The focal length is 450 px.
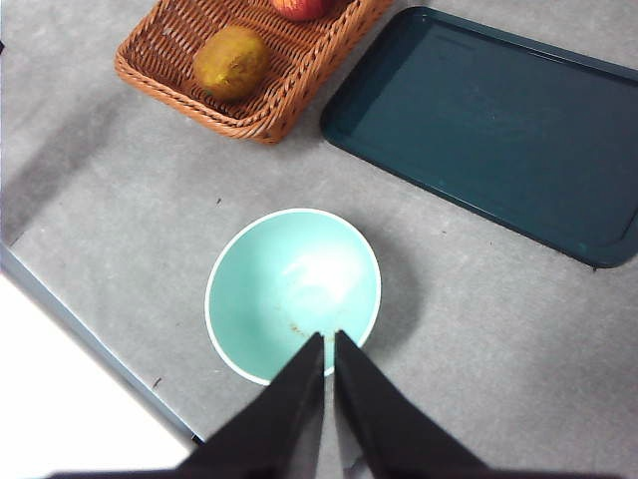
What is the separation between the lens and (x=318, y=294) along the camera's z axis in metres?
0.35

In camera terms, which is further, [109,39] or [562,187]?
[109,39]

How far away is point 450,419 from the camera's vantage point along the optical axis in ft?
0.96

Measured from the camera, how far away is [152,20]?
0.43 metres

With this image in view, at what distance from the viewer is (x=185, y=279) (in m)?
0.38

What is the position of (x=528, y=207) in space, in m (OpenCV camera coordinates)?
(0.148, -0.023, 0.332)

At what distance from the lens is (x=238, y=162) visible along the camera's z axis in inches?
16.33

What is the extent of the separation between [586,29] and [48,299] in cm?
52.7

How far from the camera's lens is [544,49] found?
0.38 metres

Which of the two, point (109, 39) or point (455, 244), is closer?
point (455, 244)

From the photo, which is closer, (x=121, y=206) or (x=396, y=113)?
(x=396, y=113)

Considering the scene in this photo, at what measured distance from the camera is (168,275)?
1.261ft

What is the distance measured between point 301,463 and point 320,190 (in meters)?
0.31

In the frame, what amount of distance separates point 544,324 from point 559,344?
1.5 centimetres

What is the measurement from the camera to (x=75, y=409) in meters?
0.35

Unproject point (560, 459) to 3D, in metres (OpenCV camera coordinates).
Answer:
(0.141, 0.133, 0.271)

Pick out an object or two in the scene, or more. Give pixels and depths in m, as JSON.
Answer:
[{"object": "dark rectangular tray", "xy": [488, 130], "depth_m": 0.364}, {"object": "yellowish fruit", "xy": [230, 62], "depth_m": 0.392}, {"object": "bowl", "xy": [292, 295], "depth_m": 0.352}]

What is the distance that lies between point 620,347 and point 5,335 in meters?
0.48
